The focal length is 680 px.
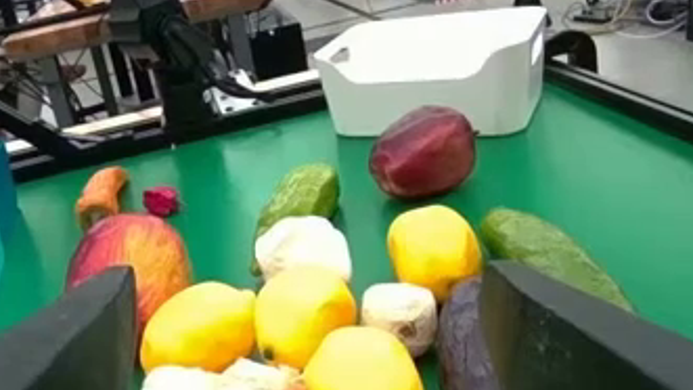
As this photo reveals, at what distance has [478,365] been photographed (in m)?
0.31

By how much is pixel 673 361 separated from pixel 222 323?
300 millimetres

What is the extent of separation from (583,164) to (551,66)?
0.801 ft

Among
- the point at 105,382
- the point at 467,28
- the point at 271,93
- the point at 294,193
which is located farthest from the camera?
the point at 271,93

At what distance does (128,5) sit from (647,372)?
68.2 cm

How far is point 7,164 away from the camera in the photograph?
25.84 inches

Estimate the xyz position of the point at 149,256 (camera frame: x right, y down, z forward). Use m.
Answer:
(-0.117, 0.036, 0.387)

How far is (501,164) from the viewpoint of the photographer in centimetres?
57.5

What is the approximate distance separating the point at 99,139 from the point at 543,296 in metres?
0.76

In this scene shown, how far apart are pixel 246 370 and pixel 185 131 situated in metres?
0.49

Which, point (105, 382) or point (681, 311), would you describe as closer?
point (105, 382)

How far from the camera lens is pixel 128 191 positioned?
670 mm

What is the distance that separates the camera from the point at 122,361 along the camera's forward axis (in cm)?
8.9

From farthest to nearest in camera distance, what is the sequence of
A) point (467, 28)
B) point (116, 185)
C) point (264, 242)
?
1. point (467, 28)
2. point (116, 185)
3. point (264, 242)

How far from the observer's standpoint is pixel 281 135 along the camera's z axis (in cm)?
74.5

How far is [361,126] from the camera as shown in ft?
2.25

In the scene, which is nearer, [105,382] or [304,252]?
[105,382]

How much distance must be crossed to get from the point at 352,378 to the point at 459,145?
26.8 centimetres

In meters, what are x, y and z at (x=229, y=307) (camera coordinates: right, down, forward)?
(-0.064, 0.060, 0.361)

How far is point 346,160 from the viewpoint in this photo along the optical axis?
25.41 inches

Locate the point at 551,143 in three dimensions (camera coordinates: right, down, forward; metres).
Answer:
(0.168, -0.044, 0.601)

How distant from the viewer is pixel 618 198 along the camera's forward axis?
0.50 m

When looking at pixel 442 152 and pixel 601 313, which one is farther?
pixel 442 152
